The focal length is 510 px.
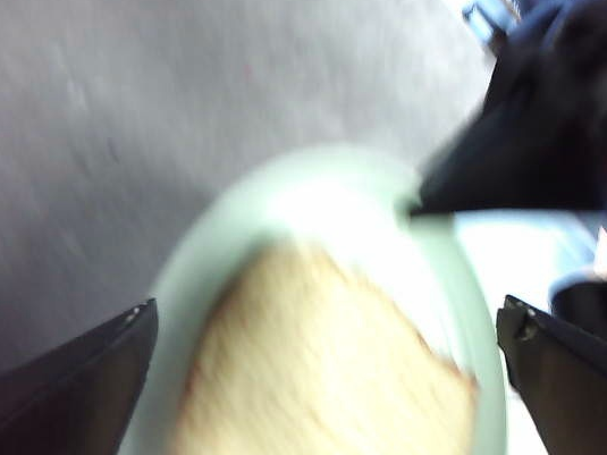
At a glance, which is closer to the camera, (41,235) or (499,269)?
(41,235)

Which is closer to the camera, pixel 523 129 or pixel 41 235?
pixel 523 129

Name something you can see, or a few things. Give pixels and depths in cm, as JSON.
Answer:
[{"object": "bread", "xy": [321, 379], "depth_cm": 16.2}]

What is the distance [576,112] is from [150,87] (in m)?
0.324

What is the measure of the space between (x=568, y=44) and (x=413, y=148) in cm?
41.2

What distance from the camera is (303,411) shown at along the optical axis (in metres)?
0.158

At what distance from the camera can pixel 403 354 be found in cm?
18.0

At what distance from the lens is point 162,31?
1.429 ft

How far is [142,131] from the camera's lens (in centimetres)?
38.6

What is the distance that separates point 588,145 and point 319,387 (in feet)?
0.394

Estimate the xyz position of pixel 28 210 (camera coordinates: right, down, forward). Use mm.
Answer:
(-164, -10, 318)

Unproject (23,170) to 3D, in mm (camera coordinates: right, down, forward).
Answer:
(-172, -35, 326)

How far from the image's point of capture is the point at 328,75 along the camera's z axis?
54.6 cm

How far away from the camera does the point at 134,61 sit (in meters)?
0.407

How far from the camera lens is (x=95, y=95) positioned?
37.6 cm

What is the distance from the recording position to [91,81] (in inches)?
14.90

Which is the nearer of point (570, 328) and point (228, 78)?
point (570, 328)

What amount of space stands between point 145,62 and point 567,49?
12.96 inches
